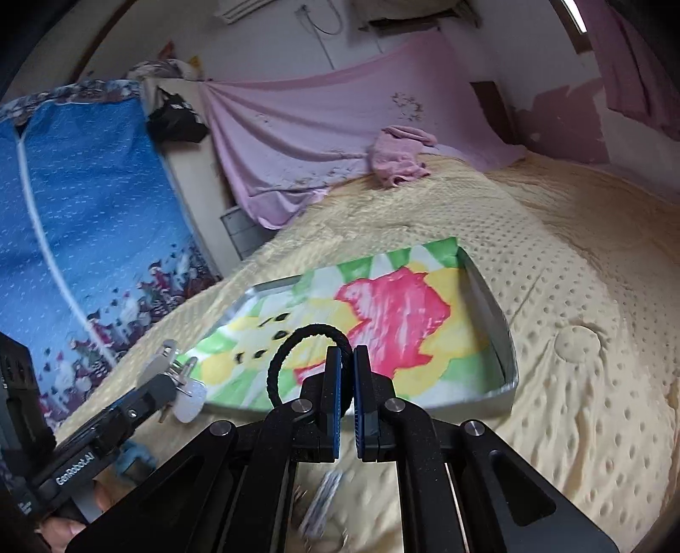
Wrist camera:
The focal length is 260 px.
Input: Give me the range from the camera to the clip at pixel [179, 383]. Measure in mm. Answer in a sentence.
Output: The camera depth at the clip at pixel [179, 383] is 151 millimeters.
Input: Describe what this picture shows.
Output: A black gripper holds a black loop in front of a colourful tray on a bed with a cream, textured cover, with pink and blue fabrics hanging behind it.
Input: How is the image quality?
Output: Fairly soft, with wide-angle distortion and dark corners
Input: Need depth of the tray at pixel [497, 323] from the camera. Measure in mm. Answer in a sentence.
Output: Along the camera's viewing axis, the tray at pixel [497, 323] is 194 millimeters out.
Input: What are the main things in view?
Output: Gripper, black loop, tray, bed, cloths, curtain
